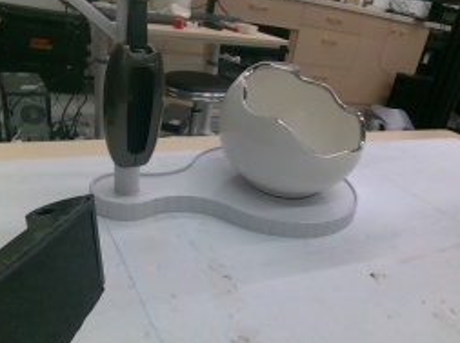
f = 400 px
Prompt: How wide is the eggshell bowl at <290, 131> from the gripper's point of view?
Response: 12 centimeters

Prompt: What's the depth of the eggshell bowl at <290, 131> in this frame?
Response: 30 centimeters

